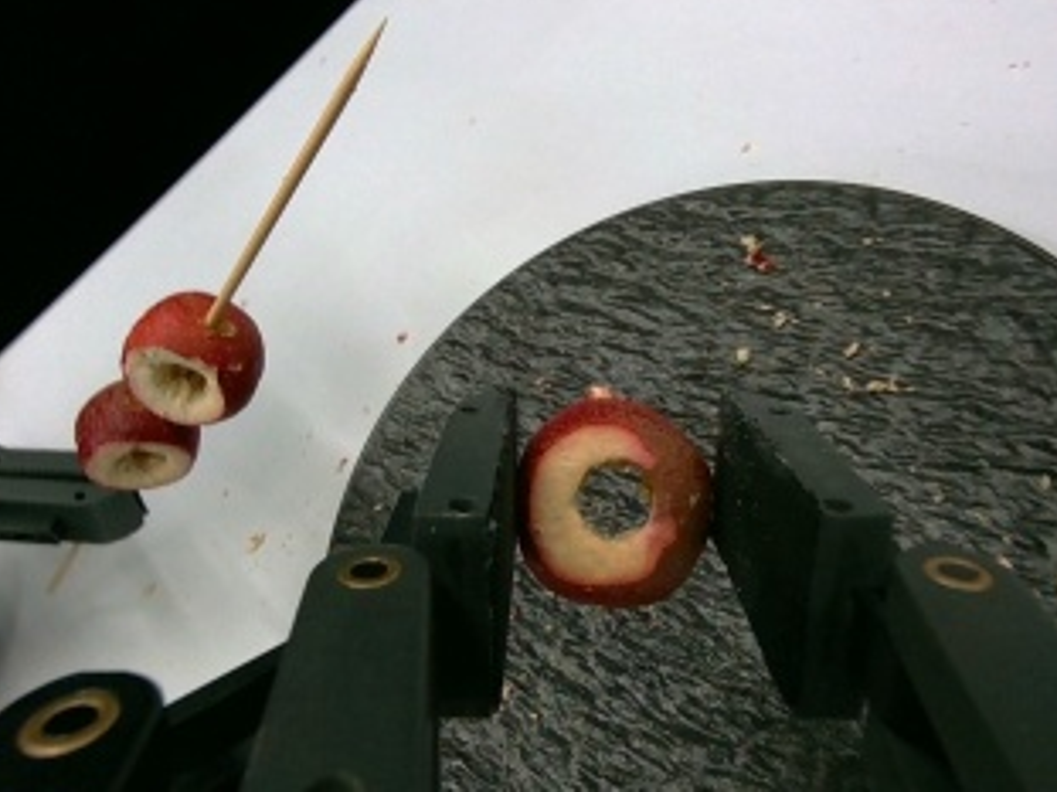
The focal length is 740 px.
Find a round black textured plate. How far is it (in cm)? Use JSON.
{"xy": [994, 396], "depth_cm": 16.6}
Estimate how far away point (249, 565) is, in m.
0.259
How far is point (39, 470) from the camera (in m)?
0.226
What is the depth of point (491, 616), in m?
0.074
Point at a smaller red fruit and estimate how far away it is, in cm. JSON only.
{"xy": [134, 446], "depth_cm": 18.7}
